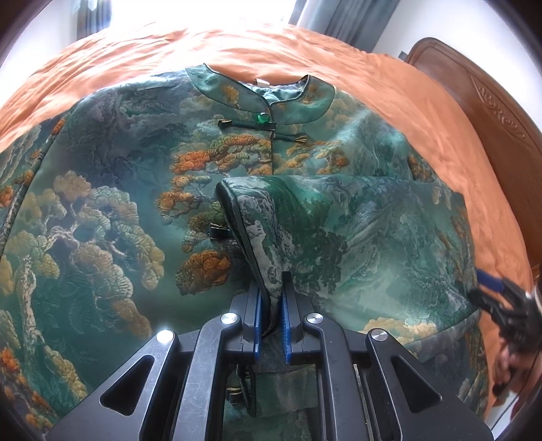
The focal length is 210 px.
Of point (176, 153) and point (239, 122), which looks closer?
point (176, 153)

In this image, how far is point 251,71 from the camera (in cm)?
24.3

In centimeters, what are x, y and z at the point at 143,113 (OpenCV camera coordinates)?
(-10.0, -8.9, 12.8)

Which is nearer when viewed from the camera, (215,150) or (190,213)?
(190,213)

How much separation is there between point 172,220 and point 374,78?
77.9 cm

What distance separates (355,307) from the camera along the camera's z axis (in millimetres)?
104

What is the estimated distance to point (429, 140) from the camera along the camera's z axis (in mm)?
378

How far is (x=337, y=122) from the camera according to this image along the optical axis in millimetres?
189

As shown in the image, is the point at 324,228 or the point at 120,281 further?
the point at 324,228

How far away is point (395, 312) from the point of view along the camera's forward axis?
10.5 cm

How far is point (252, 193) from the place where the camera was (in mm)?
103

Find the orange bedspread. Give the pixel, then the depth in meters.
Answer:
(406,101), 0.508 meters

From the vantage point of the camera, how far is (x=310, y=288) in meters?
0.104

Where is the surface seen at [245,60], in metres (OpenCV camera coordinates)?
(-0.039, -0.271, 0.265)

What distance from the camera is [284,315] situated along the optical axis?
3.27 inches

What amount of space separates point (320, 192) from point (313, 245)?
3.4 cm

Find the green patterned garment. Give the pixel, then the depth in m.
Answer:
(143,190), 0.109 m

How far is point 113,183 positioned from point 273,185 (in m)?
0.102

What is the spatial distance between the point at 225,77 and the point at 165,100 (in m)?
0.059
